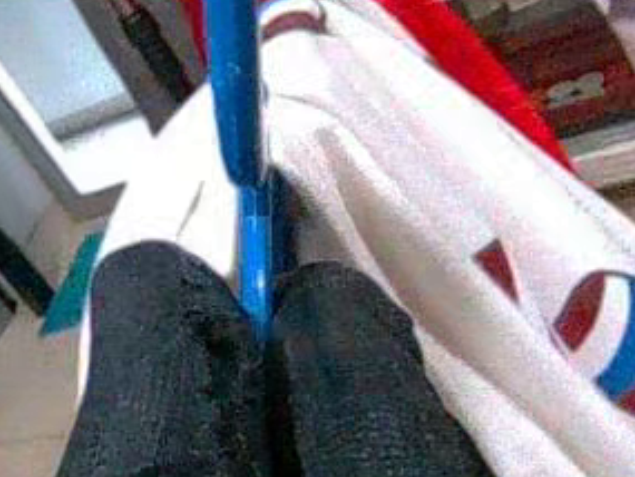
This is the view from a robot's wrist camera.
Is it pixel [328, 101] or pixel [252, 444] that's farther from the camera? Pixel [328, 101]
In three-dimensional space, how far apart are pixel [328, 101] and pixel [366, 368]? 6.5cm
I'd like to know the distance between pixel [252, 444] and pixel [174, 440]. 0.7cm
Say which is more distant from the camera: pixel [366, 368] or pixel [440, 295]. Pixel [440, 295]
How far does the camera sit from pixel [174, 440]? 6.2cm
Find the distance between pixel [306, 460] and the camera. 6.6cm
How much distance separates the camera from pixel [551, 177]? 17.3cm
